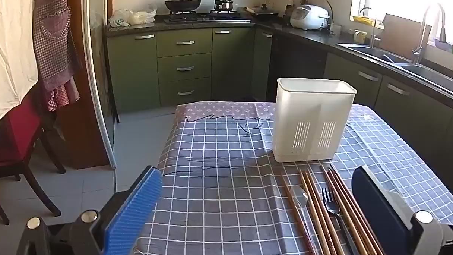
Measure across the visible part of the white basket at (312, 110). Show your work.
True size ≈ 16.3 cm
Opposite edges: (312, 159), (316, 79)
Apparent size = √((316 − 312)² + (159 − 79)²) = 80 px
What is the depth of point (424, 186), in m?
0.378
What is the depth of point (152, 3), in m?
1.894
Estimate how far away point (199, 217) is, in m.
0.314
